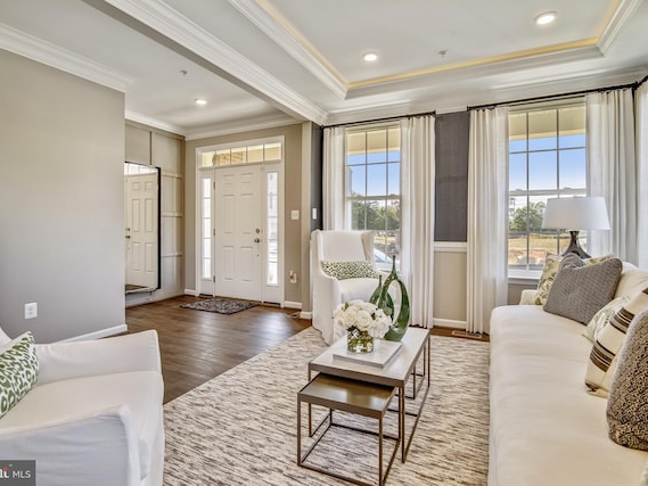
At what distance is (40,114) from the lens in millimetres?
3064

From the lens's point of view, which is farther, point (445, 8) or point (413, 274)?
point (413, 274)

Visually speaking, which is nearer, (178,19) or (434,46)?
(178,19)

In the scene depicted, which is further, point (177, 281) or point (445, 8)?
point (177, 281)

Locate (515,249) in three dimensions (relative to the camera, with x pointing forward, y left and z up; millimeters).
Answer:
(3868, -2050, -73)

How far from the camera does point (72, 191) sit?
3315 mm

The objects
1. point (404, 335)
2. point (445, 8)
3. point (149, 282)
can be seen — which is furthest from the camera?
point (149, 282)

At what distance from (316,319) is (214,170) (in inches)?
120

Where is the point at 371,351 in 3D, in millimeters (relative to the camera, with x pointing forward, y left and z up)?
(1842, -245, -554)

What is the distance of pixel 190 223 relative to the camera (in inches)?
227

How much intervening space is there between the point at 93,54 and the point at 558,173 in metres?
4.58

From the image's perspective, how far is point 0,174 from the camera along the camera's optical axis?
2.81 meters

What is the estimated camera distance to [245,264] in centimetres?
541

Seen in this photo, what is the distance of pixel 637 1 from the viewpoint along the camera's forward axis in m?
2.32

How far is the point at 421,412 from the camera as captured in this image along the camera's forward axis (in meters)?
2.17

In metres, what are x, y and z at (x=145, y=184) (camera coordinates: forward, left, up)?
(5.15, 2.57, 0.84)

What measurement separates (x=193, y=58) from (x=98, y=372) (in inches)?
92.6

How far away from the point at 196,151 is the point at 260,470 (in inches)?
199

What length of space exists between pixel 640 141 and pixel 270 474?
388cm

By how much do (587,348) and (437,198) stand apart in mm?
2493

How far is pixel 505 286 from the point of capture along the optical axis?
374cm

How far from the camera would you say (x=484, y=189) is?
12.4 ft

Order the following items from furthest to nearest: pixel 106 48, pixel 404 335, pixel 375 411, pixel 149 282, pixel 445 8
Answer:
pixel 149 282 > pixel 106 48 > pixel 445 8 > pixel 404 335 > pixel 375 411
